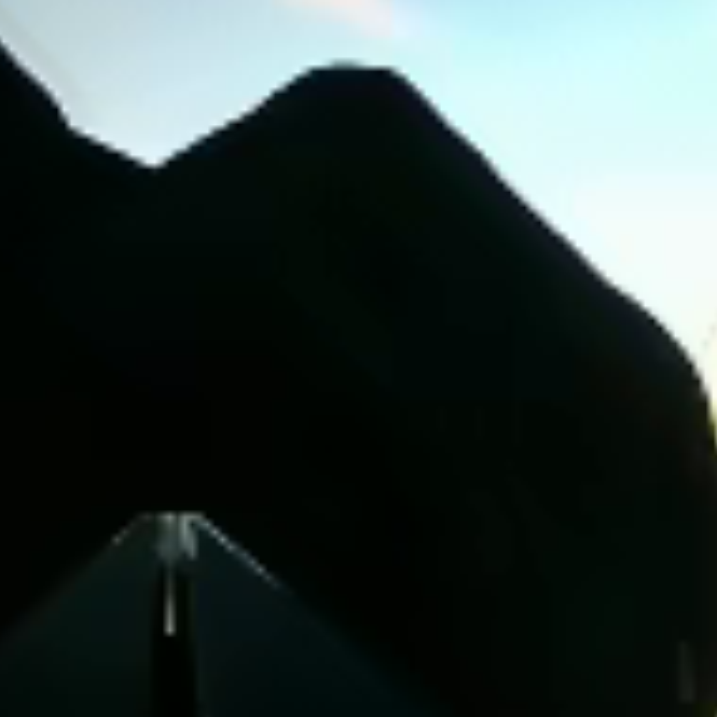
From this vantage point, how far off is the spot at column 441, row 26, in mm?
597 millimeters

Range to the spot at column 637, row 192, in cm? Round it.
57 centimeters

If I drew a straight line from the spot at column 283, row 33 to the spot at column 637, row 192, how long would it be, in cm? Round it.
14 centimeters

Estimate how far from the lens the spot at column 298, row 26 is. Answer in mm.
610 millimeters

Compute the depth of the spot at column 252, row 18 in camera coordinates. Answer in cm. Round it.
61 centimeters

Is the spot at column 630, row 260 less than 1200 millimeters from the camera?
yes

